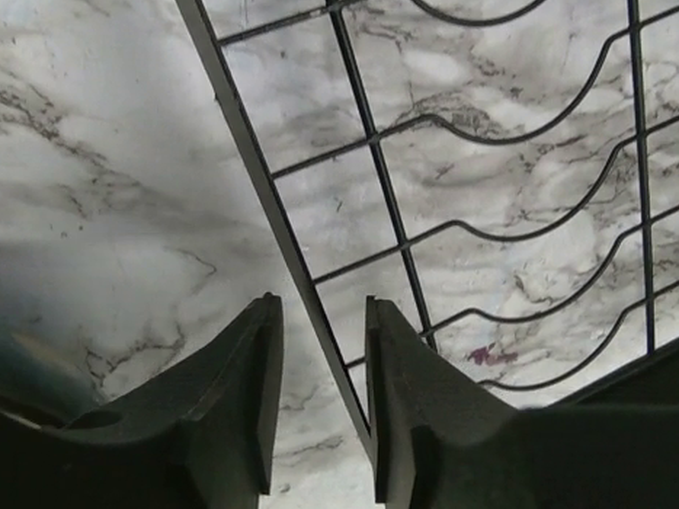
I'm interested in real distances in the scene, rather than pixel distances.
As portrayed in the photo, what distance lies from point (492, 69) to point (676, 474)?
174mm

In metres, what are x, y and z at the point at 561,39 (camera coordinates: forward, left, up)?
(0.189, -0.075, 0.073)

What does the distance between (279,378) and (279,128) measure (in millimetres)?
76

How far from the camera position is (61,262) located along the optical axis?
16.9 cm

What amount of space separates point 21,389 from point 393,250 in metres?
0.124

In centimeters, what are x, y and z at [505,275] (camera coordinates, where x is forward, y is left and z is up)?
(22.5, -6.6, -0.8)

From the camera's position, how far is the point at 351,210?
7.52 inches

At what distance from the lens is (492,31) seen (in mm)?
180

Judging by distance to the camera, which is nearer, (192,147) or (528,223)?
(192,147)

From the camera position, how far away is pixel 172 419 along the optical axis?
0.237ft

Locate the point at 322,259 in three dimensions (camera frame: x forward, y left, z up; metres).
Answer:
(0.196, 0.006, -0.002)

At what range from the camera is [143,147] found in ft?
0.531

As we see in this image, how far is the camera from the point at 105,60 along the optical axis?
14.9 cm

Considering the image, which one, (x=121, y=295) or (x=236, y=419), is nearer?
(x=236, y=419)

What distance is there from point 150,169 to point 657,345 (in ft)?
0.812

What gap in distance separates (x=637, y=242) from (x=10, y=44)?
23.7cm

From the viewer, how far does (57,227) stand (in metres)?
0.164

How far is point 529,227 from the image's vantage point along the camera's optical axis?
0.219 metres

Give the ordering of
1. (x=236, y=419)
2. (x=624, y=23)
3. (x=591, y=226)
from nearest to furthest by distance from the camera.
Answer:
(x=236, y=419) → (x=624, y=23) → (x=591, y=226)

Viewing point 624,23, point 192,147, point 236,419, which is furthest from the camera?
point 624,23

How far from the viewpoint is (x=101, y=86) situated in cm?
15.2

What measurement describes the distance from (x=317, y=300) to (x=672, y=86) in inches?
6.17

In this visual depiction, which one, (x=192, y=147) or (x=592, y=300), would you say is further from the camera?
(x=592, y=300)
